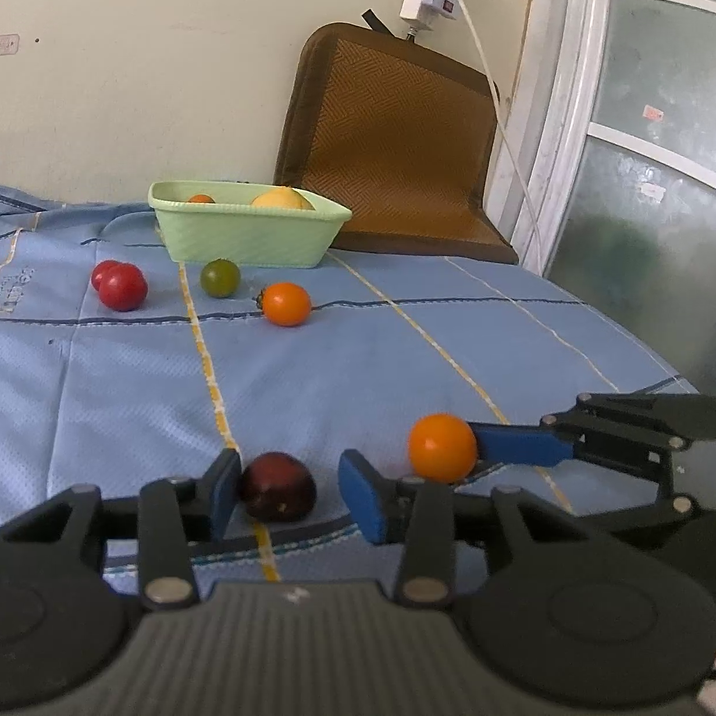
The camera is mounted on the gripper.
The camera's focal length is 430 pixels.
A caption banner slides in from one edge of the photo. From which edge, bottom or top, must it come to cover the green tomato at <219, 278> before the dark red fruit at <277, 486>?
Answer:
top
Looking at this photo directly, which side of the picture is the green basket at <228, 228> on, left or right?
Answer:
left
